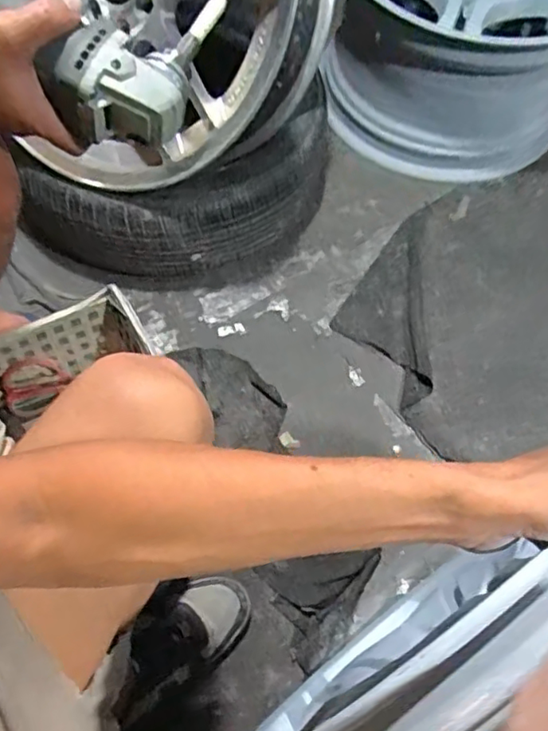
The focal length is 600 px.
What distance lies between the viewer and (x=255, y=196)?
0.903 m

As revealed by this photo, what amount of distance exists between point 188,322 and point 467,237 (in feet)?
1.609

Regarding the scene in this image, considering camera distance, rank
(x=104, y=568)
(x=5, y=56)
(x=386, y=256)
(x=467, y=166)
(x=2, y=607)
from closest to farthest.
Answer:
(x=104, y=568) → (x=2, y=607) → (x=5, y=56) → (x=386, y=256) → (x=467, y=166)

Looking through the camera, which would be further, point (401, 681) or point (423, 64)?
point (423, 64)

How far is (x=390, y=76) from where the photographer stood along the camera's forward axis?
107.7 centimetres

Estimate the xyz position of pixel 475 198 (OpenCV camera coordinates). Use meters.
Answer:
(0.341, -0.274, 1.131)

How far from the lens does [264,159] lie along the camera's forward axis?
94.8 centimetres

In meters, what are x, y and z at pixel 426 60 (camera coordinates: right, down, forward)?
(0.230, -0.459, 1.052)

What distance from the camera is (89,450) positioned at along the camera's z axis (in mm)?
303

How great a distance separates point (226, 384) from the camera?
2.894ft

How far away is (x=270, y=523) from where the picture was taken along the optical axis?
1.005ft

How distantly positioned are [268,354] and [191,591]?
15.00 inches

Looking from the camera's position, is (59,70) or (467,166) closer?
(59,70)

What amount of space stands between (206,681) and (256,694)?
2.42 inches

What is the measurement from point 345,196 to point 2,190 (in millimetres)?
687

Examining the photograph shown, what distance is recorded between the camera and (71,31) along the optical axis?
45.1cm

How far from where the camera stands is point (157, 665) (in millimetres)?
611

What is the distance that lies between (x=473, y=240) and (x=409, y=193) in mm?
136

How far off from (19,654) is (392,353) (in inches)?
27.48

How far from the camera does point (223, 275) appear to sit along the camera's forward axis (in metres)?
0.996

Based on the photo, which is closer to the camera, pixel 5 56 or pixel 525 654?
pixel 525 654

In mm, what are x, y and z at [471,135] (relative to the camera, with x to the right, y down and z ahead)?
(326, -372, 1126)

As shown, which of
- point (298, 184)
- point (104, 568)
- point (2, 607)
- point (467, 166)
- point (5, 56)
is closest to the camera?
point (104, 568)
